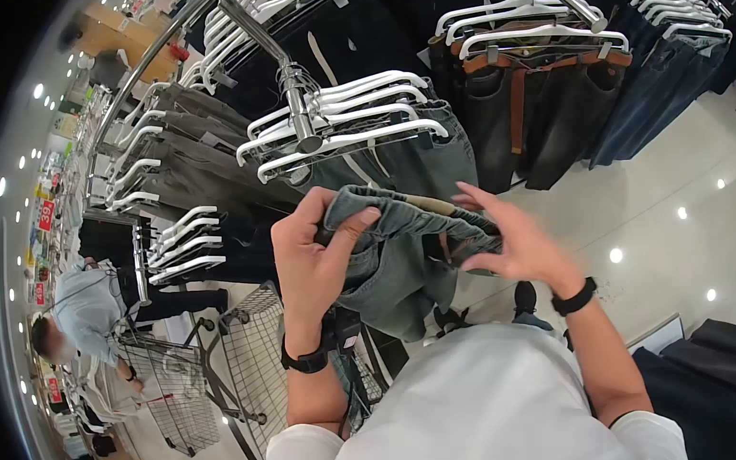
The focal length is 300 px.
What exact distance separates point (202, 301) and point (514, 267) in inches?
92.35

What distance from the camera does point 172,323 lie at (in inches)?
93.72

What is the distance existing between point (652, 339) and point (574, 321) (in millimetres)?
1388

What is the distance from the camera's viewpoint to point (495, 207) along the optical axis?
13.29 inches

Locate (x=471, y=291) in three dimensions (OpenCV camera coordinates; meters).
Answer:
(0.511, 0.305, 1.377)

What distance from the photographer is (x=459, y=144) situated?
63.4 cm

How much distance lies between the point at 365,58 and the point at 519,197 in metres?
1.147

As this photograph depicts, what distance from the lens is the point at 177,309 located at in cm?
194.5

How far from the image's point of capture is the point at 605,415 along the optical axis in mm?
235

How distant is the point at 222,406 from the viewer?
184.0cm

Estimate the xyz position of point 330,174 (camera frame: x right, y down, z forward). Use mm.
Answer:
(-99, -140, 740)

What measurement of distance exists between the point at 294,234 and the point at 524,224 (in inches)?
10.20

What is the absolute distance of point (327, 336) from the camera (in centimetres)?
31.6

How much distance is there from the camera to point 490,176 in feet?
3.763

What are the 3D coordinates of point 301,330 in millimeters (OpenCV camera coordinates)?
(-68, 94, 271)

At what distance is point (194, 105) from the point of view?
2.422 ft

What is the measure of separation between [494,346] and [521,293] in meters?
1.091
